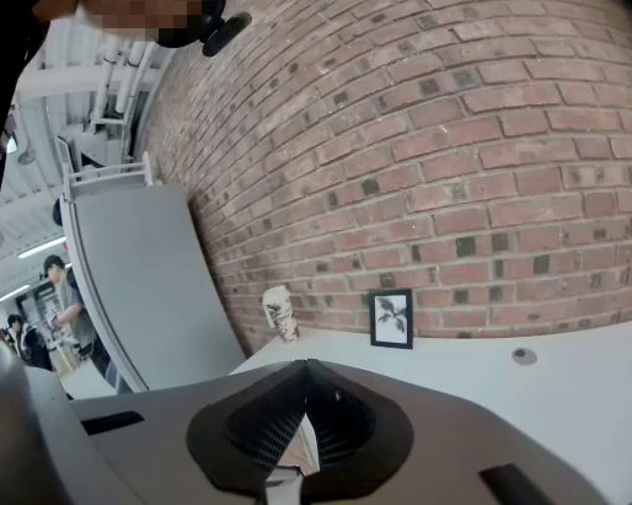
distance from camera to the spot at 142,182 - 1.03 m
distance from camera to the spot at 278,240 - 0.61 m
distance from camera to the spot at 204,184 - 0.76 m
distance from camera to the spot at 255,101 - 0.50 m
